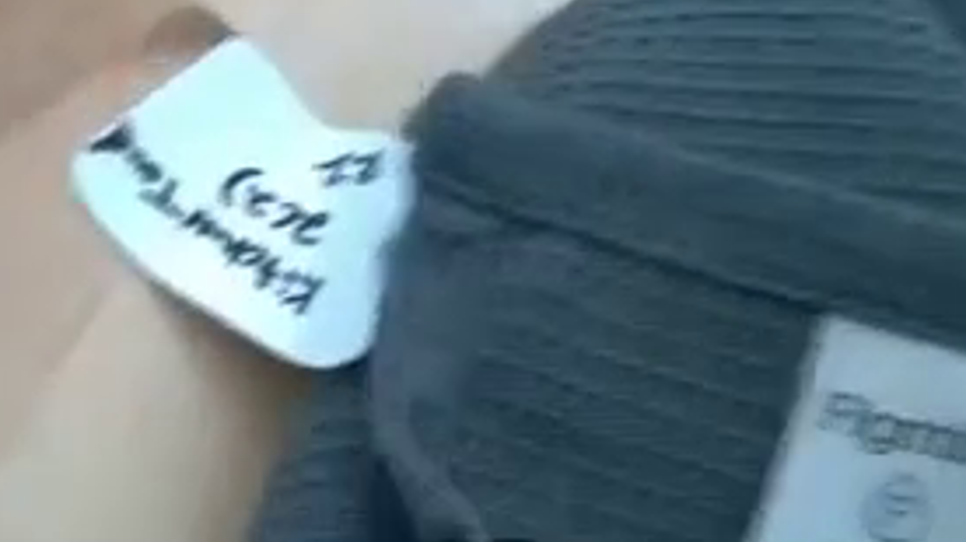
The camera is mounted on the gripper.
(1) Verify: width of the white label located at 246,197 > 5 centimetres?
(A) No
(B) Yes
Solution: A
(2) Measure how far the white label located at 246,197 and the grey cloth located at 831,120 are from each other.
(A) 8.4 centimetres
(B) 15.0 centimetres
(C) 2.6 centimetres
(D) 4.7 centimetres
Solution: A
